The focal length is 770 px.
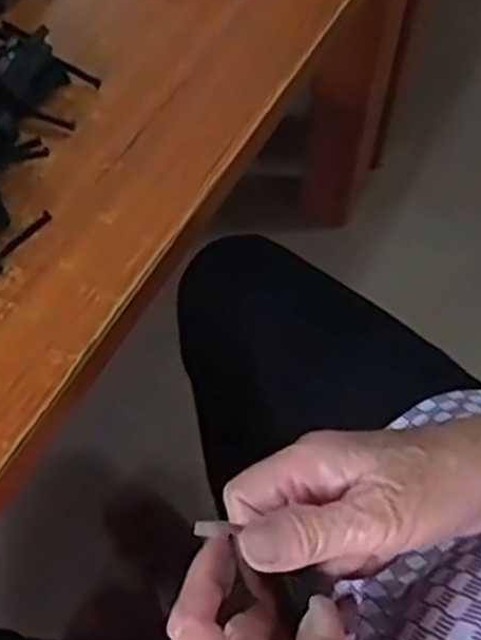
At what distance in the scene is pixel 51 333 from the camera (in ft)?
1.353

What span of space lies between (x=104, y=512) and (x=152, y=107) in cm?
59.3

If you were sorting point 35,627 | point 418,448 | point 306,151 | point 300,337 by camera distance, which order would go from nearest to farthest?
point 418,448
point 300,337
point 35,627
point 306,151

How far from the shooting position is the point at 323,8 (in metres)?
0.559

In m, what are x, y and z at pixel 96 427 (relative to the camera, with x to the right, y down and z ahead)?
(-0.187, 0.138, 0.998)

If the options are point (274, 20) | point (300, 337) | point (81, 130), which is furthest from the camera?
point (300, 337)

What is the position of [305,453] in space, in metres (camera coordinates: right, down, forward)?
(0.028, 0.057, 0.335)

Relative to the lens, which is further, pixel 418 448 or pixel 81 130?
pixel 81 130

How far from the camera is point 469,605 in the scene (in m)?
0.332

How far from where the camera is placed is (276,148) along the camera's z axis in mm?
1167

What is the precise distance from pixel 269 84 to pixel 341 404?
277 millimetres

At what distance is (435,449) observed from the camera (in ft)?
1.064

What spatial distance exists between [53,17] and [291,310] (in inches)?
11.96

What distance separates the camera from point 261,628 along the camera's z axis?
0.335 metres

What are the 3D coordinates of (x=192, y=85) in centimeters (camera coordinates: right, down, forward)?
(-3.3, -16.2, 51.7)

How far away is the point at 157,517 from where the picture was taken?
943mm

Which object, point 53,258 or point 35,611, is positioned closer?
point 53,258

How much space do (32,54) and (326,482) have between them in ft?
1.102

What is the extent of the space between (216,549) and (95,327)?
5.64 inches

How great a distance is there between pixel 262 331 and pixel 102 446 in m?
0.415

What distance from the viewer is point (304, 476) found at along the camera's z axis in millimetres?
332

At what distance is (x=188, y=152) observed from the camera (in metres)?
0.487

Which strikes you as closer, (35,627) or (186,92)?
(186,92)
